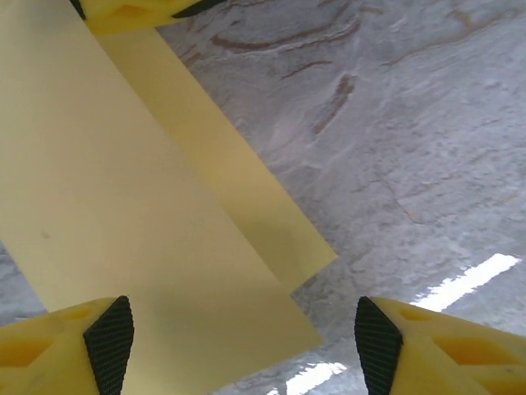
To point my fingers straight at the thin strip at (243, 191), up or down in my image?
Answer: up
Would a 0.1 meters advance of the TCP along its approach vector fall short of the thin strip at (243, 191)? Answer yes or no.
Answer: no
